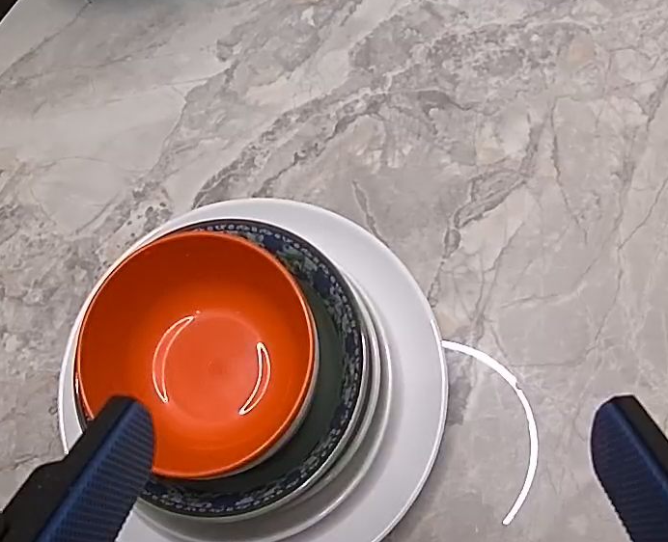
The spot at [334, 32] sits 42.8 centimeters from the camera.
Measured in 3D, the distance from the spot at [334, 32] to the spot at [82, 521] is 41.2 centimeters.
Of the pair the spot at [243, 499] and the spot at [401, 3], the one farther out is the spot at [401, 3].
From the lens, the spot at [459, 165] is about 36.4 centimeters away.
